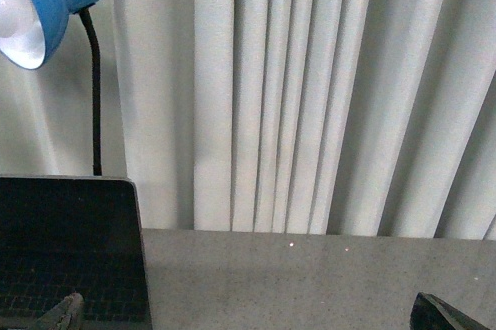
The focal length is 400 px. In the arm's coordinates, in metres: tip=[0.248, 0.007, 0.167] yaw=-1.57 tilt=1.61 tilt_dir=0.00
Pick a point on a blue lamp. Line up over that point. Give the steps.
Blue lamp: pixel (21, 9)
Where the gripper would land: below the picture
Offset right in the picture ≈ -0.175 m
Offset up in the picture ≈ 0.317 m
Picture right, in the arm's axes = (cos(yaw), sin(yaw)) = (cos(-1.57), sin(-1.57)) = (0.001, -1.000)
Picture up, in the arm's axes = (-sin(yaw), cos(yaw)) = (1.000, 0.001)
Move = offset right · picture right + offset up · picture up = -0.175 · (0.001, -1.000) + 0.317 · (1.000, 0.001) = (0.317, 0.175) m
New position = tip + move = (0.248, 0.007) + (0.317, 0.175) = (0.565, 0.182) m
Length of the move = √(0.317² + 0.175²) = 0.362 m
Lined up before moving (within 0.02 m)? 0.362 ≥ 0.02, so no
